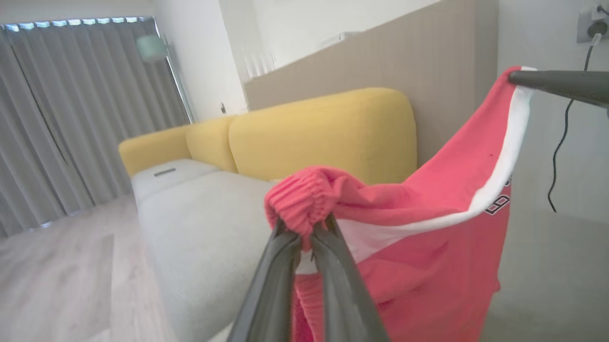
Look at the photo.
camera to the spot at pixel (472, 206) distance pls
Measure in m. roughly 0.145 metres
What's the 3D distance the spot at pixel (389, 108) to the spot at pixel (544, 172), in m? roughly 0.636 metres
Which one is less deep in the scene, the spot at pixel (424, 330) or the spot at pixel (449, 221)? the spot at pixel (449, 221)
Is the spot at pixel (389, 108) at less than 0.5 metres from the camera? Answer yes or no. no
